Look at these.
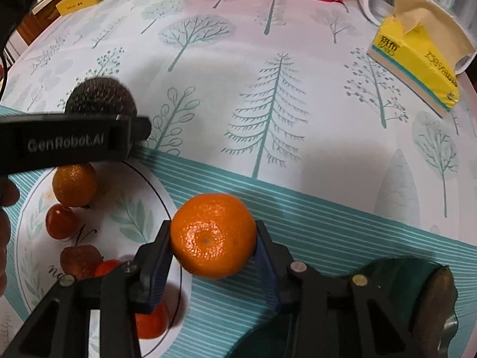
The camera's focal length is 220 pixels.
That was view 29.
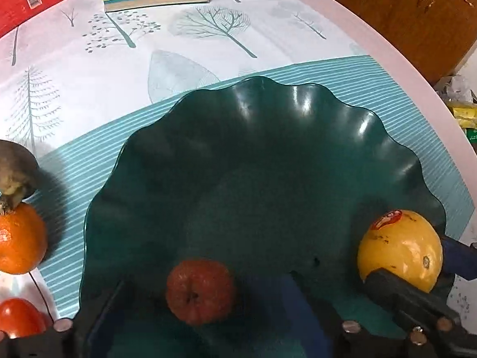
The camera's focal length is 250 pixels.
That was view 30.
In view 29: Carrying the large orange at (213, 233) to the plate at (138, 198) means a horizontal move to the left in the frame.
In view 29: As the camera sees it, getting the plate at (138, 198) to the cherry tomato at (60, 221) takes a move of 6 cm to the left, 2 cm down and 2 cm back.
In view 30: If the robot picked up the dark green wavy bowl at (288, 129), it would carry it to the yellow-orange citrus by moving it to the right in the frame.
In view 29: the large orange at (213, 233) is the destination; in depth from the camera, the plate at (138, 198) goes closer
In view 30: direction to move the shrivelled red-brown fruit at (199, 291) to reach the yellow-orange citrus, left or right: right
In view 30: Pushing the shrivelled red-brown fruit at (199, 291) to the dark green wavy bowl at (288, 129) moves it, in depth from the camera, farther
